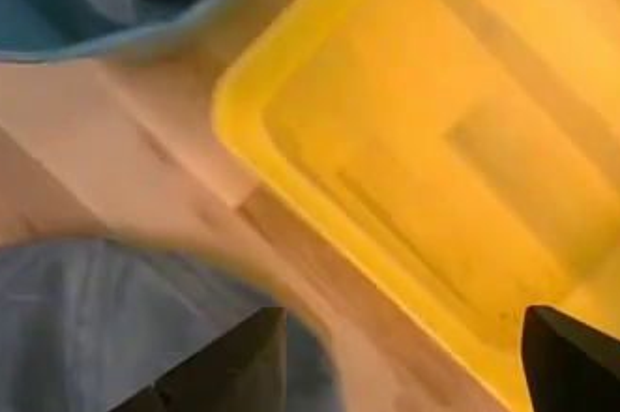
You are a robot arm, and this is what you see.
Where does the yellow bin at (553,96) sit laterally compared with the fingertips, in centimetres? right: 8.0
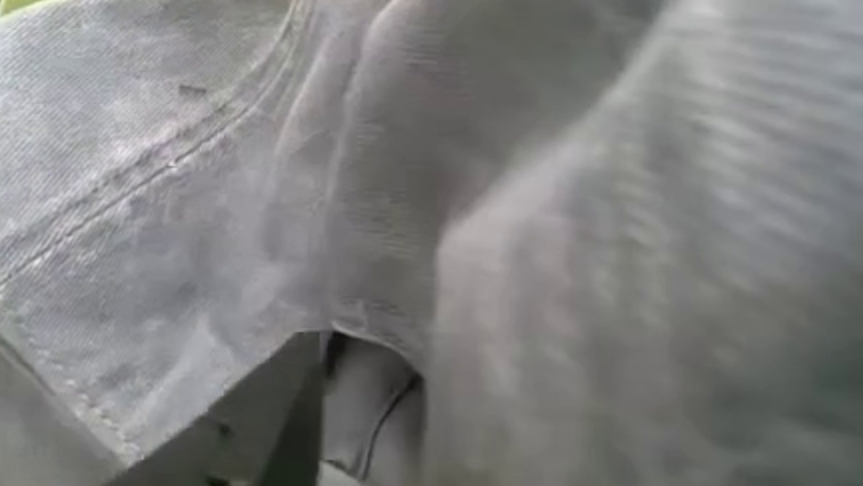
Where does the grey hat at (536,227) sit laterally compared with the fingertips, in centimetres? right: 1.6
